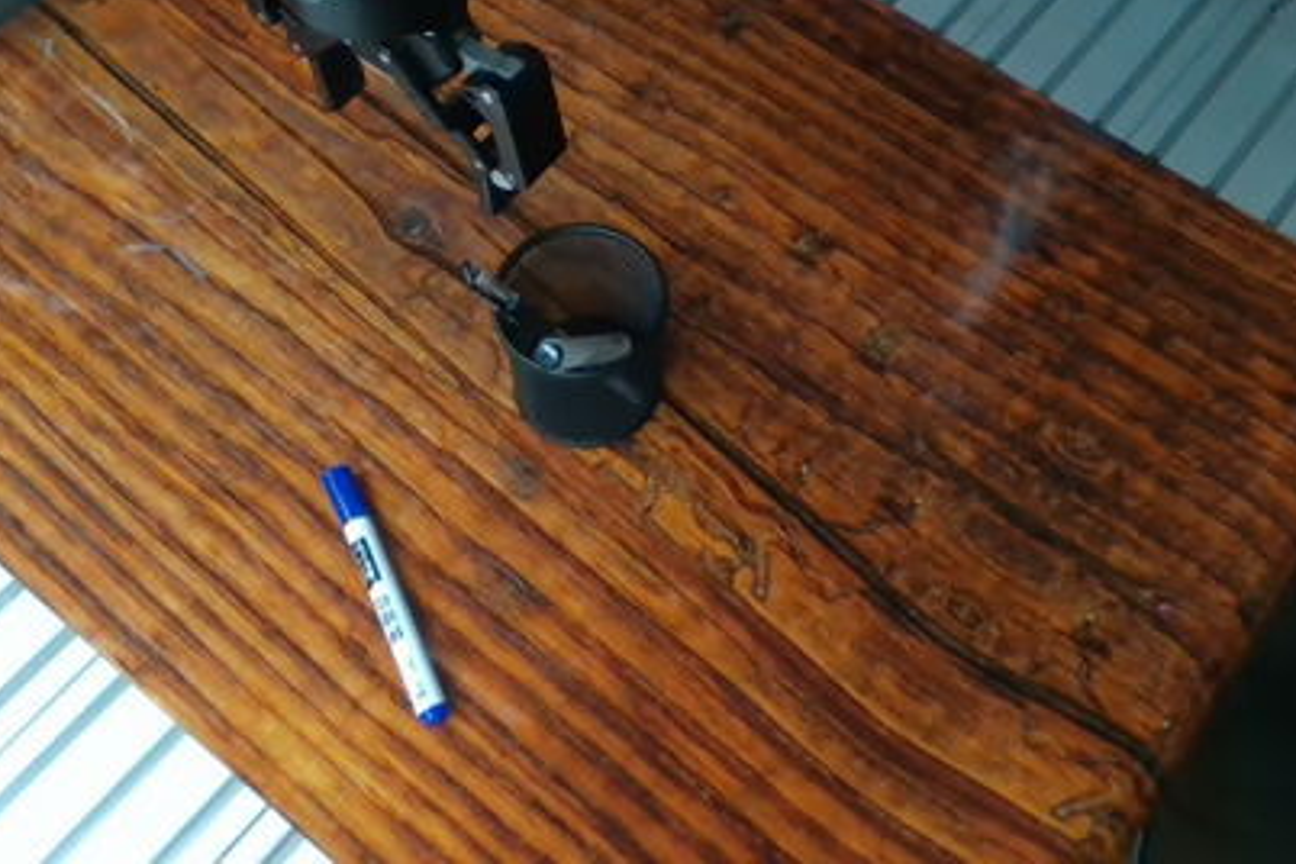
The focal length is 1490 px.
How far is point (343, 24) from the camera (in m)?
0.52
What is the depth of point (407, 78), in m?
0.56
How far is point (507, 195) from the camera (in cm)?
60.9
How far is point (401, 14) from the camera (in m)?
0.52
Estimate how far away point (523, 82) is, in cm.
54.4
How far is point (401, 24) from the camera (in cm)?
52.5
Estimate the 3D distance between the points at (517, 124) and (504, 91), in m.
0.02
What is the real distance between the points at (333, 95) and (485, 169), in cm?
10.3
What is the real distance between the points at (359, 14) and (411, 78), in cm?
4.8
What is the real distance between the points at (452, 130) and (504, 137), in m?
0.03
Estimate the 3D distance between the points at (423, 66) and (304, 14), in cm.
5.0
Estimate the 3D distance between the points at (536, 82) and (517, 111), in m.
0.01
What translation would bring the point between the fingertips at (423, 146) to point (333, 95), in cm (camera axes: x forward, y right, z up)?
0.2, -4.0, 2.3
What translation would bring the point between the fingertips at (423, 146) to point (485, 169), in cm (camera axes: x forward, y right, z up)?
-5.8, 3.5, -1.4
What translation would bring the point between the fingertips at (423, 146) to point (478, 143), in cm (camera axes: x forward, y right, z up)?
-6.5, 3.3, -0.5
